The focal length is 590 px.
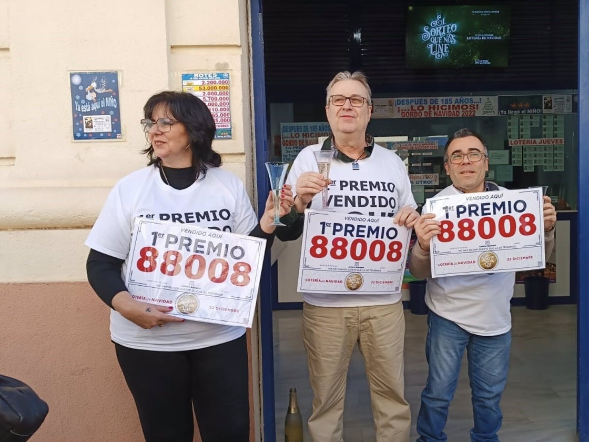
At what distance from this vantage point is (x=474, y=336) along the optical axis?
115 inches

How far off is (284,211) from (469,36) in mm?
5121

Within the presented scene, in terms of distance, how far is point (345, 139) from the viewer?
111 inches

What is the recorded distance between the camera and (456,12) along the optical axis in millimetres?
6582

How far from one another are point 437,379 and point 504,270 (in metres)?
0.64

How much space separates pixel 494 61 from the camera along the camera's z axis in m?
6.82

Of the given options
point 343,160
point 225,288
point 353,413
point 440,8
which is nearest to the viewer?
point 225,288

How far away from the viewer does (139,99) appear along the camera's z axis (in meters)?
3.07

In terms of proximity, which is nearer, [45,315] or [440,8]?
[45,315]

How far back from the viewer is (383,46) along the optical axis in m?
6.82

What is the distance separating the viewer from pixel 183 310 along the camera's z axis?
233 centimetres

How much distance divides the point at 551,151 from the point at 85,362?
6.20 m

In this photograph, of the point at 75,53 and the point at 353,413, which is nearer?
the point at 75,53

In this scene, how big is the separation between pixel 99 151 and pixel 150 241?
40.0 inches

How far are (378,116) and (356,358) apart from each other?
3.17 metres

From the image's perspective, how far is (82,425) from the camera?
10.2ft

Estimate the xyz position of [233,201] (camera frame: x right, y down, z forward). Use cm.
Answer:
(-26, -8, 245)

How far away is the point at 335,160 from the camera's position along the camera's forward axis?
284 centimetres

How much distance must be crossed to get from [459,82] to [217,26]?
15.4 ft

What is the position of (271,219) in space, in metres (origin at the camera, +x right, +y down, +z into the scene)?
(-0.10, -0.01, 2.44)

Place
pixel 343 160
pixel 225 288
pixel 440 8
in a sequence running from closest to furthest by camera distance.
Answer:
pixel 225 288 → pixel 343 160 → pixel 440 8

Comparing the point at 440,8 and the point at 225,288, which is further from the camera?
the point at 440,8

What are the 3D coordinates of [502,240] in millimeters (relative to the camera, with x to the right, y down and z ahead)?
(979, 90, 2768)
